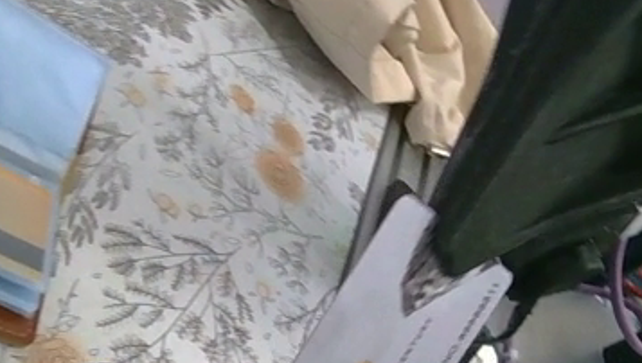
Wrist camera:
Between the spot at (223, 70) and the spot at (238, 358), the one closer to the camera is the spot at (238, 358).
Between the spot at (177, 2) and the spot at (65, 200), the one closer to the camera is the spot at (65, 200).
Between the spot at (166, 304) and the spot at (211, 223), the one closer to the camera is the spot at (166, 304).
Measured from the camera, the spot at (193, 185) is 413 millimetres away.
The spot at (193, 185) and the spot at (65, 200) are 84 millimetres apart.
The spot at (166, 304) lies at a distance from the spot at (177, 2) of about 231 millimetres.
